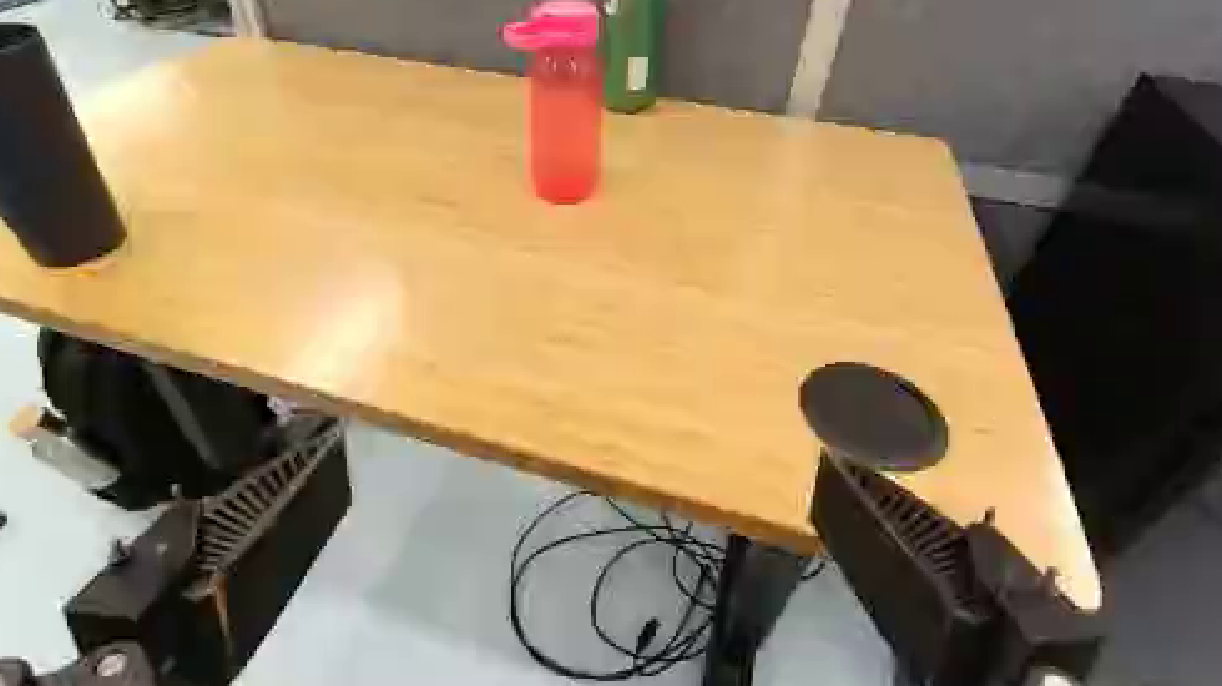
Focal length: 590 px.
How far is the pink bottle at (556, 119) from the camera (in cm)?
51.1
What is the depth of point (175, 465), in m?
1.03
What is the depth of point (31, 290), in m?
0.46
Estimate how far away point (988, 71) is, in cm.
70.8
